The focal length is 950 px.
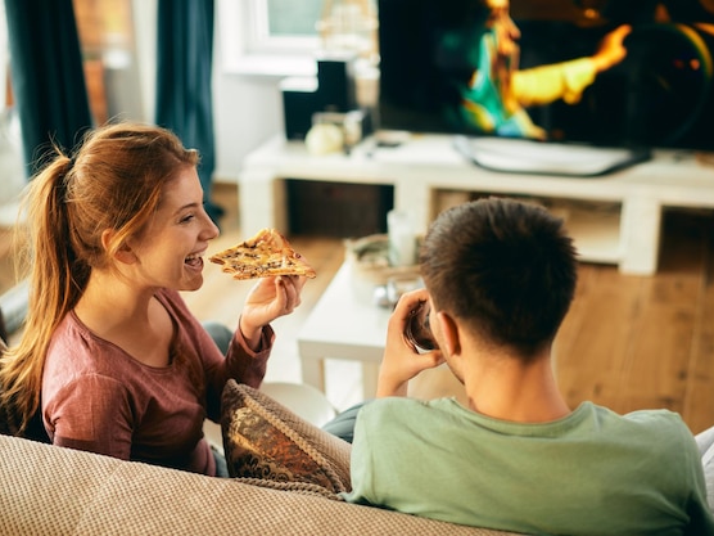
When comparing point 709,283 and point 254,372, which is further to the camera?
point 709,283

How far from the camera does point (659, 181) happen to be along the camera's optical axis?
380cm

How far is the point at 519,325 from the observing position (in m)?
1.17

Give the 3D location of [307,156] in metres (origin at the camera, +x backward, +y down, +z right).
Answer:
(-4.20, -0.49, -0.22)

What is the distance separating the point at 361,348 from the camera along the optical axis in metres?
2.50

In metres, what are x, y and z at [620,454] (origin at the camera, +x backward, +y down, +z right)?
(-1.16, 0.23, 0.32)

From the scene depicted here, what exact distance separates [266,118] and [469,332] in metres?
3.77

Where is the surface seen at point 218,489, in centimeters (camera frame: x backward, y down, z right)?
(-121, 28, -18)

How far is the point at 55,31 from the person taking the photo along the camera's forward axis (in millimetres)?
3167

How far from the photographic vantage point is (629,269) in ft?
12.9

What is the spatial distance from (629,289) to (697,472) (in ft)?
8.69

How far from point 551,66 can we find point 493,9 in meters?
0.33

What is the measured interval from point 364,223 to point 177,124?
956 millimetres

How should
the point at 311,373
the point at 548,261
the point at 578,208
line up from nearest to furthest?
1. the point at 548,261
2. the point at 311,373
3. the point at 578,208

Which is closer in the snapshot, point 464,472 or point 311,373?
point 464,472

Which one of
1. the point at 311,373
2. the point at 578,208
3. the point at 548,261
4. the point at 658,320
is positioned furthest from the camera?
the point at 578,208

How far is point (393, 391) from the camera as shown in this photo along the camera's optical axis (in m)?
1.57

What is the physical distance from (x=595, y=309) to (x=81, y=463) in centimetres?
270

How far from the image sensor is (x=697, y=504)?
121 centimetres

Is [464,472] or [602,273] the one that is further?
[602,273]

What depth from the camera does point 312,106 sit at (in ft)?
14.0

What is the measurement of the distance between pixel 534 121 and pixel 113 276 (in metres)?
2.73

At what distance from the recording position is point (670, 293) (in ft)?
12.2
